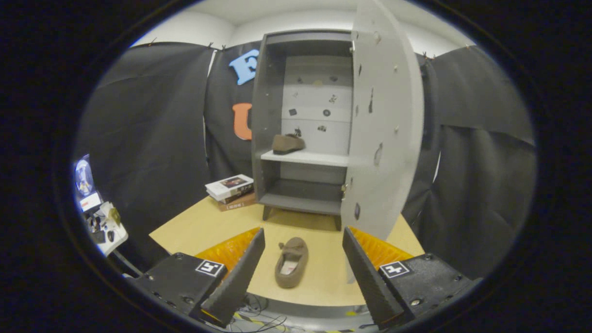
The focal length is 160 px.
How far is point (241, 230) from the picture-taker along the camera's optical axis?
0.585 meters

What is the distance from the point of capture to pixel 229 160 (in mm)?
1078

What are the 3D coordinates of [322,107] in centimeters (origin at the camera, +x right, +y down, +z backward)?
(12.6, -33.4, -70.8)

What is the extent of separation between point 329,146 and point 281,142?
27.4 cm

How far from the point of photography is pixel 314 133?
2.457 ft

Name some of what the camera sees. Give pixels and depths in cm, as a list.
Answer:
- table (206, 225): 57.3 cm
- shoe cabinet (268, 113): 62.5 cm

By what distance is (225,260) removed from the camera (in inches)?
3.33

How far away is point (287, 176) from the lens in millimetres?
854

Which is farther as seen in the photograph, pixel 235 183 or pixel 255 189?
pixel 235 183

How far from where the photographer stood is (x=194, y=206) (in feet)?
2.390

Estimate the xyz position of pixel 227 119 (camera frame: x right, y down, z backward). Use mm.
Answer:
(-497, -389, -1011)

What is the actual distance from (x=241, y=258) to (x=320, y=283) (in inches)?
16.53

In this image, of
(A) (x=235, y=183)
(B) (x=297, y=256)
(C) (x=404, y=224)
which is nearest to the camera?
(B) (x=297, y=256)

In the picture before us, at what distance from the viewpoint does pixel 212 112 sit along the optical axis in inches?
39.16

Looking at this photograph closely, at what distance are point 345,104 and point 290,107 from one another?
0.273 m

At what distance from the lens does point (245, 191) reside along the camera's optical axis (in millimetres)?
814

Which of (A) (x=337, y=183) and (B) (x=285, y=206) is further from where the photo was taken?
(A) (x=337, y=183)

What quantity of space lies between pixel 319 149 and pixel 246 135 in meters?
0.542
